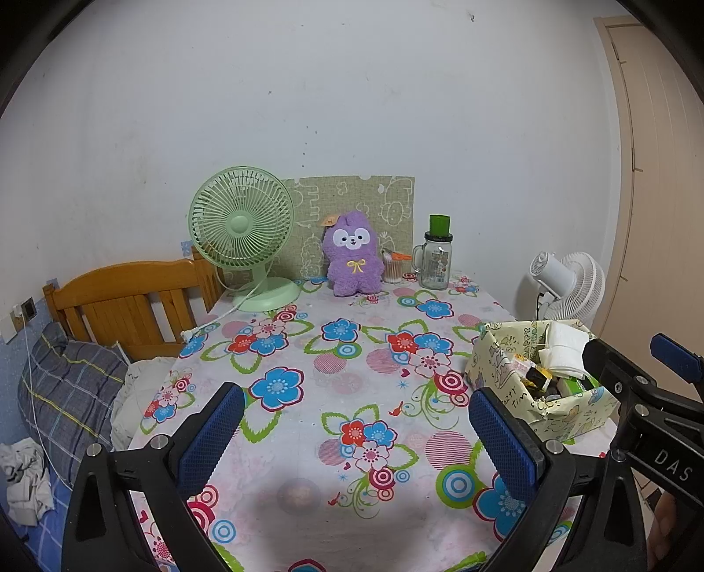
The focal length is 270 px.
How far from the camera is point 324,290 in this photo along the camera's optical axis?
2.275 feet

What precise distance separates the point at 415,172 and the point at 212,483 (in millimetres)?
805

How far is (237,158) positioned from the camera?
598 mm

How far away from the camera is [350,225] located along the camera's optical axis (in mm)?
678

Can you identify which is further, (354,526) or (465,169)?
(465,169)

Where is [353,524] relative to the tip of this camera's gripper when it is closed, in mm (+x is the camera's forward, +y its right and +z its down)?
(73, -2, 177)

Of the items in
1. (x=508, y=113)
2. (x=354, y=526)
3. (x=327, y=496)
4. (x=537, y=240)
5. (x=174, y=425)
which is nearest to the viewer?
(x=354, y=526)

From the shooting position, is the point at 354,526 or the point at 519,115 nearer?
the point at 354,526

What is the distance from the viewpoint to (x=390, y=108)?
1.930ft

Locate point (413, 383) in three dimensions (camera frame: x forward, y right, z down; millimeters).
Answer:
(388, 87, 114)

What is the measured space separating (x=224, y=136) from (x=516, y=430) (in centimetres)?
81.2

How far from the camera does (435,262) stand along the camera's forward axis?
65.4 centimetres

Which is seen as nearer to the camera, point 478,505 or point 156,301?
point 478,505

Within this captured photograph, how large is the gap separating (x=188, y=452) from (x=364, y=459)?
258mm

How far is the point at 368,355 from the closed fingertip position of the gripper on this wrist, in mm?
327

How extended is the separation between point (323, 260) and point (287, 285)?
14.5 centimetres

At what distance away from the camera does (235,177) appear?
43.6 cm

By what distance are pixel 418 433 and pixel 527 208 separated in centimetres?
84.9

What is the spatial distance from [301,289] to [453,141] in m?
0.613

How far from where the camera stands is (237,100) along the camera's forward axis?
1.700 feet

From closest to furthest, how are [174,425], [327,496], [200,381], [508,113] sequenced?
[327,496] → [174,425] → [200,381] → [508,113]

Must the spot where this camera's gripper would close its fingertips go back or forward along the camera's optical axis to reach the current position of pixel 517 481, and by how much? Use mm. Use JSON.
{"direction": "back", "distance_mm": 69}

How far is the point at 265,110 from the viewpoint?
54.8 centimetres

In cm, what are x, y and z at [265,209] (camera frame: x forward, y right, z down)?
(48.0, -17.2, -18.9)

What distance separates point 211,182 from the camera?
42.4 cm

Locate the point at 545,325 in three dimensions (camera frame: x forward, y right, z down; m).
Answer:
(0.335, 0.287, 0.027)

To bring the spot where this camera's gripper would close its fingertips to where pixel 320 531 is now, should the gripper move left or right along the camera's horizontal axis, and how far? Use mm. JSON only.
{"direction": "left", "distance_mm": 34}
